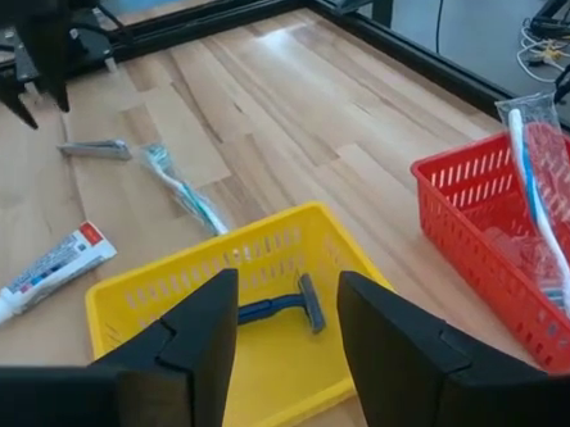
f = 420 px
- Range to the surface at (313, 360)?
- 25.2 cm.
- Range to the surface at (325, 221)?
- 26.7 cm.
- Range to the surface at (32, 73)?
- 51.2 cm.
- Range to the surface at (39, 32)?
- 29.3 cm.
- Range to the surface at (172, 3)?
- 67.6 cm.
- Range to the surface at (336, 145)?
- 40.0 cm.
